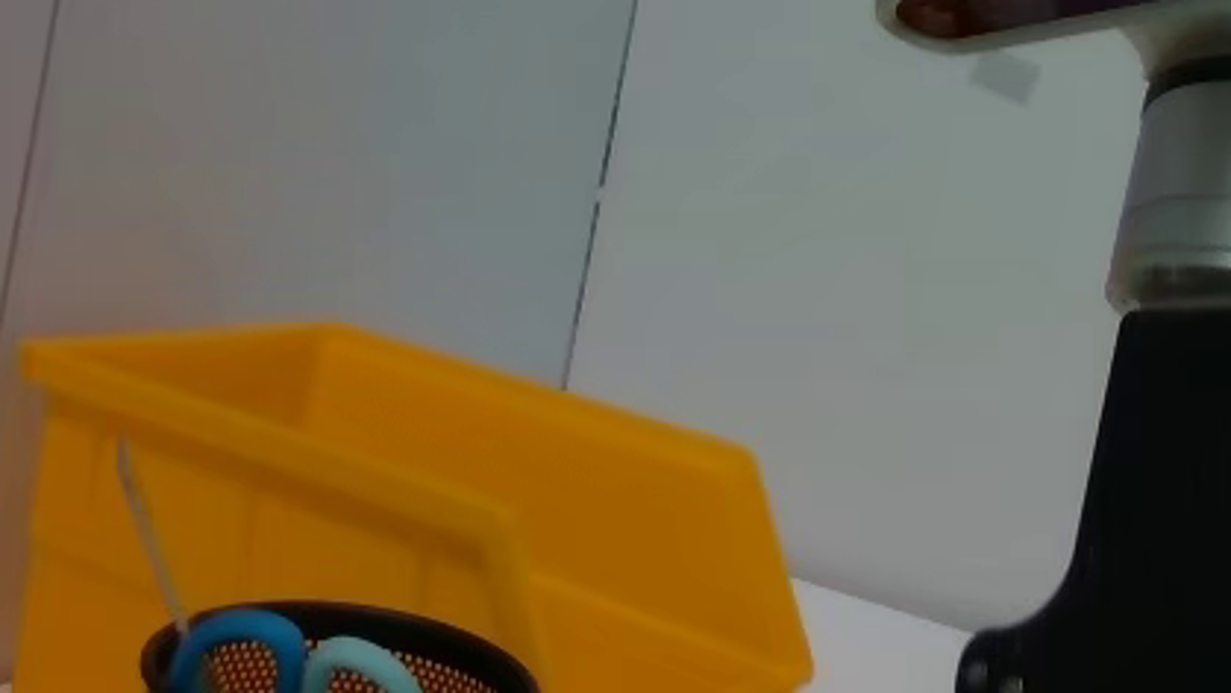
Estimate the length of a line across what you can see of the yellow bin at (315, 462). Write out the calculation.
True span ~ 23.1 cm
Opposite edges: (34, 542), (785, 574)
Span in the image = sqrt((785 - 34)**2 + (574 - 542)**2) = 752 px
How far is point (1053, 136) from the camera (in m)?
0.87
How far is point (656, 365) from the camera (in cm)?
93.3
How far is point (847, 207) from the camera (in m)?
0.90
